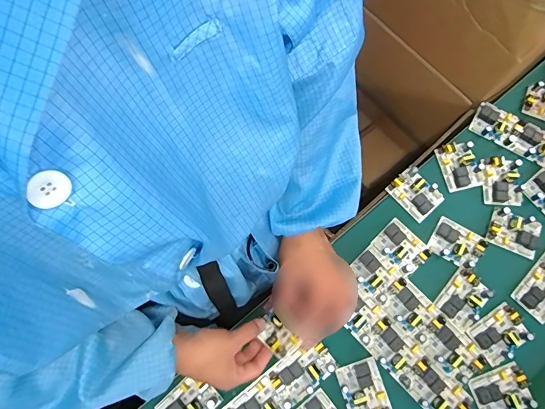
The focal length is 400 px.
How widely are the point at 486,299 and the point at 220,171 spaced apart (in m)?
0.51

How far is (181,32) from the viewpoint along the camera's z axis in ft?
0.77

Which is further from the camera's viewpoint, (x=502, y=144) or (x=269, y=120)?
(x=502, y=144)

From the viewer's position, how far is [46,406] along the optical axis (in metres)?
0.40

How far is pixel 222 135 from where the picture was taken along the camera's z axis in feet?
0.97

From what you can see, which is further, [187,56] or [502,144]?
[502,144]

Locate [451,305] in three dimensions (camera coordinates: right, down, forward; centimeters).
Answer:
(27.7, 15.7, 60.2)

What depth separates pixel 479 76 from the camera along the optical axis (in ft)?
2.19

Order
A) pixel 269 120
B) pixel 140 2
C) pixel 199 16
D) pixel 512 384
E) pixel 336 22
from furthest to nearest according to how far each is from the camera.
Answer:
pixel 512 384 > pixel 336 22 > pixel 269 120 > pixel 199 16 > pixel 140 2

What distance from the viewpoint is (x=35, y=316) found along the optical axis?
27.3 centimetres

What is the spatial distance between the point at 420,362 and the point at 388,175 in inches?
21.68

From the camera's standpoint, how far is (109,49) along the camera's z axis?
21.6 cm

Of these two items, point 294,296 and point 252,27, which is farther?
point 294,296

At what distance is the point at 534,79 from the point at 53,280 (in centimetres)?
81.1

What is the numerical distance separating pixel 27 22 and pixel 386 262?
22.45 inches

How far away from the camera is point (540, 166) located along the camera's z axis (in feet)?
2.19

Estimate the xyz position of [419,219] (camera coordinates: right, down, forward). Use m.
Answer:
(0.247, 0.026, 0.653)

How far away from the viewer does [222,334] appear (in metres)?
0.48

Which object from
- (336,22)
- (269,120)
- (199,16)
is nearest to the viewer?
(199,16)

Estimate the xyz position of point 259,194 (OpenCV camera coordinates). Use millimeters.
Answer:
(-11, -9, 341)

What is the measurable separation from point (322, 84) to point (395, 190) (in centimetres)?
33.3

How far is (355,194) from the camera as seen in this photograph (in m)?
0.49

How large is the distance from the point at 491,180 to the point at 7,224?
67.9cm
